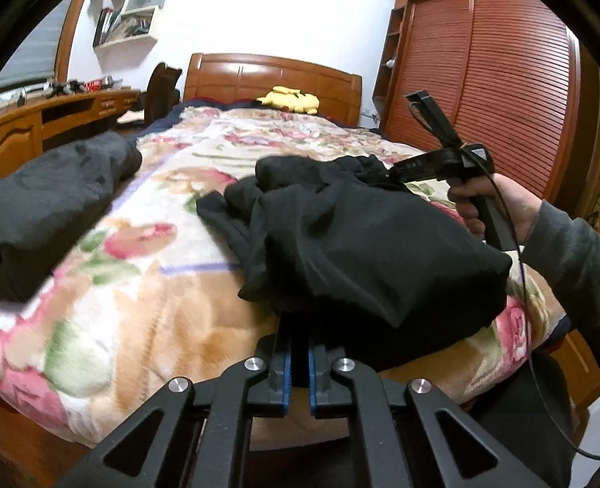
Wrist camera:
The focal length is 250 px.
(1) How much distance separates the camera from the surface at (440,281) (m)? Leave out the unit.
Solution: 0.104
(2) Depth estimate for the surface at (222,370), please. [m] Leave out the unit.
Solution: 0.119
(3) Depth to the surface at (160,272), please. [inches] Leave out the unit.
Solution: 6.7
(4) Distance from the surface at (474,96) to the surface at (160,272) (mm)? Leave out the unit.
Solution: 1469
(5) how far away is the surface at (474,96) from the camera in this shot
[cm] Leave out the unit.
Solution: 87.3
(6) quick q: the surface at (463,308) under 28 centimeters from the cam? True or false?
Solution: True
